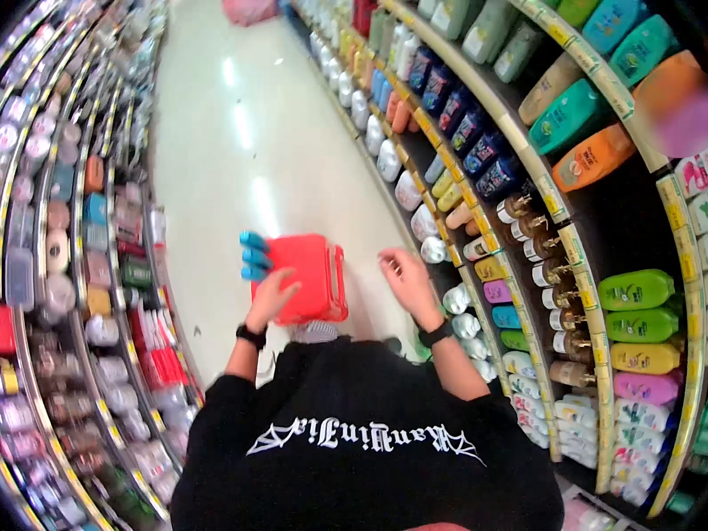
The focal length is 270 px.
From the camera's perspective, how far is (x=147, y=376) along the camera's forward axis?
3.242 ft

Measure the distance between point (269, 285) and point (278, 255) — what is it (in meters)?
0.486

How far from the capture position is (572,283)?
22.34 inches

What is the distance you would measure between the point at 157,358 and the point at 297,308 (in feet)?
2.836

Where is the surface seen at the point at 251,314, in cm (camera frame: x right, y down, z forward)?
(-17.9, 8.5, 44.3)

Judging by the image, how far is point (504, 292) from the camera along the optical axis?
864 mm

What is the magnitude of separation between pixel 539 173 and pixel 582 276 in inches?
9.48

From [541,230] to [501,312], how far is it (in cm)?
43.3

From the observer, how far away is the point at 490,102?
0.481 m

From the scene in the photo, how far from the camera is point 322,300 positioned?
94.2cm

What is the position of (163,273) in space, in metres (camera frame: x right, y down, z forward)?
(-1.148, 0.048, 1.341)

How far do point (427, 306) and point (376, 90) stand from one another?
3.457 ft

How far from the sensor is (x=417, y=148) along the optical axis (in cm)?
157.6

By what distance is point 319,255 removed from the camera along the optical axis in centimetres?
94.5

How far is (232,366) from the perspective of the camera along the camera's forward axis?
1.334 feet

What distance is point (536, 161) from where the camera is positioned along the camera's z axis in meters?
0.452

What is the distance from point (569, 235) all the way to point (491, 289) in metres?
0.512

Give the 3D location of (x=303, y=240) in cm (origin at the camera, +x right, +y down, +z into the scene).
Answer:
(-17.9, -8.9, 95.1)
